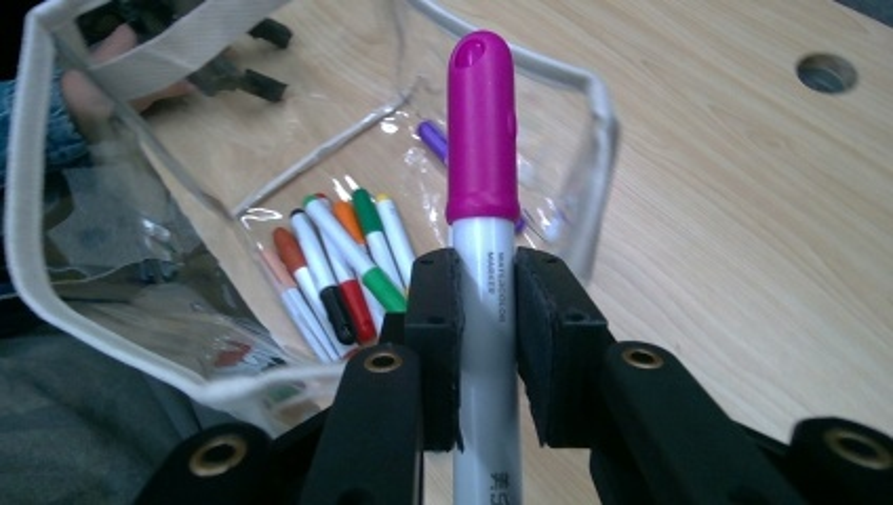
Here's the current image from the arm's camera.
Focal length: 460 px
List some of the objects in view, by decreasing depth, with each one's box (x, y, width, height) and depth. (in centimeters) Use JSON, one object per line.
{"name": "purple marker", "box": [417, 120, 32, 46], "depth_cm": 40.1}
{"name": "red marker", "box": [318, 187, 65, 141], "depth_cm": 37.5}
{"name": "orange marker", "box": [333, 200, 33, 46], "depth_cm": 37.3}
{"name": "green marker", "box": [352, 189, 54, 101], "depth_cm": 36.9}
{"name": "yellow marker", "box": [375, 194, 40, 96], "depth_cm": 35.8}
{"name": "black marker", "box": [291, 208, 65, 137], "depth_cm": 35.8}
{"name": "green marker", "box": [303, 196, 103, 118], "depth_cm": 33.7}
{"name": "red marker", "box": [318, 194, 59, 151], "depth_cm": 33.5}
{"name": "purple marker", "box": [446, 32, 76, 473], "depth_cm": 12.9}

